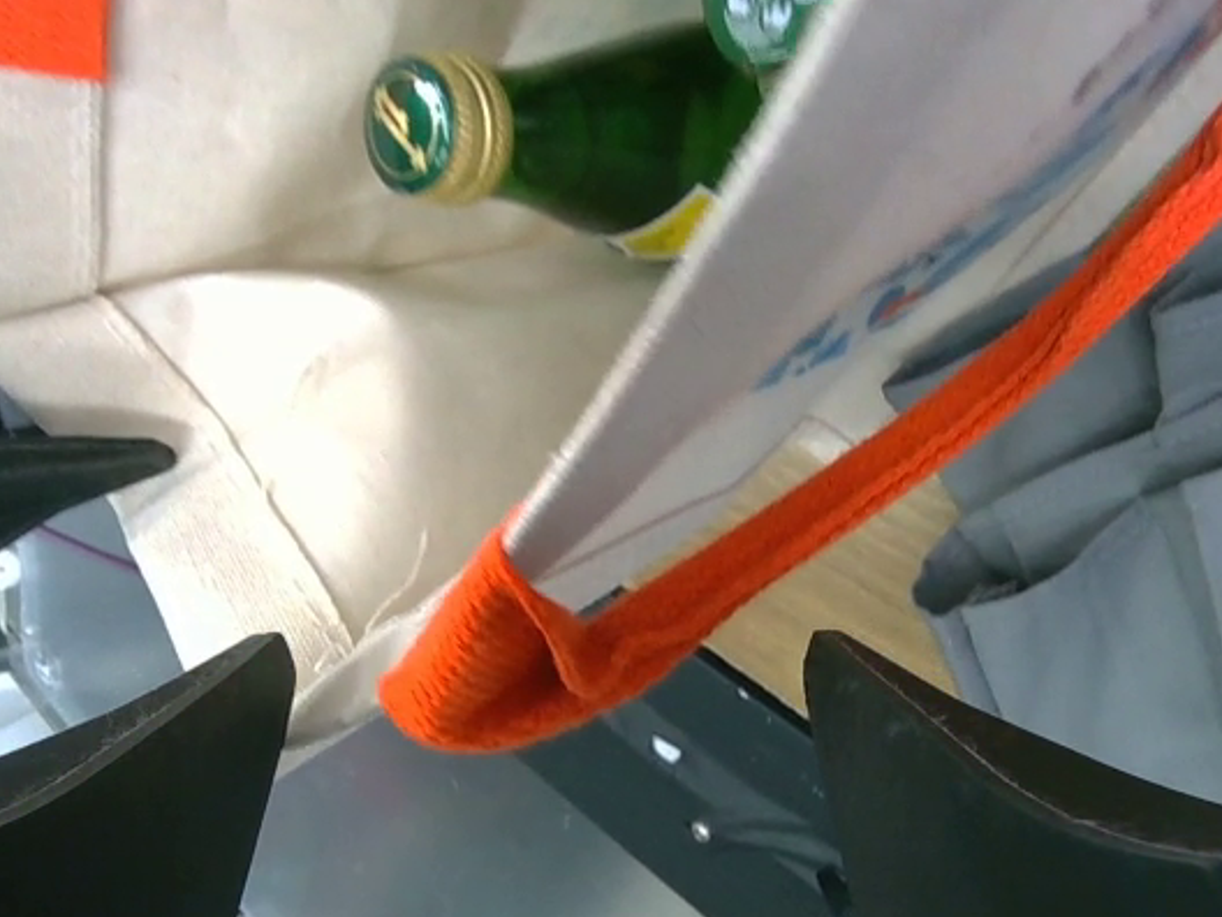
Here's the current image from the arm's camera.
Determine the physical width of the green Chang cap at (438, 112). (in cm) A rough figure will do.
It measures about 3 centimeters.
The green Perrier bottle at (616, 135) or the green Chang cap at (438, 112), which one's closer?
It's the green Chang cap.
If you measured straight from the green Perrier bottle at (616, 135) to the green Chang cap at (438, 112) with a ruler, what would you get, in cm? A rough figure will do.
The distance is about 5 centimeters.
